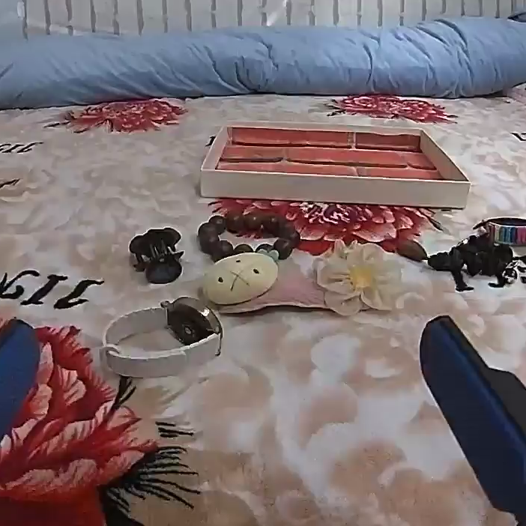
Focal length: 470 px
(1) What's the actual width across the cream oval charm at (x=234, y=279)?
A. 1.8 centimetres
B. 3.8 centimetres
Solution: B
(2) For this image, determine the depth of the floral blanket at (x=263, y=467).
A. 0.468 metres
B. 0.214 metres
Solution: B
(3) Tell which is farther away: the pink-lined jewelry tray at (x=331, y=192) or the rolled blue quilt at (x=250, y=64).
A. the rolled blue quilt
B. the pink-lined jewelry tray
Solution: A
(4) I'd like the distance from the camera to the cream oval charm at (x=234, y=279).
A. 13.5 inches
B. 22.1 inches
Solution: A
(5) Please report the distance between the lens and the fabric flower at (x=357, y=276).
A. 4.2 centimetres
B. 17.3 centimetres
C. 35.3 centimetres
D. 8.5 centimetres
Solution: C
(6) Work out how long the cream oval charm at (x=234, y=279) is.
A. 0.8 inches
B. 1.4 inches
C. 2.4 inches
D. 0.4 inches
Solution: C
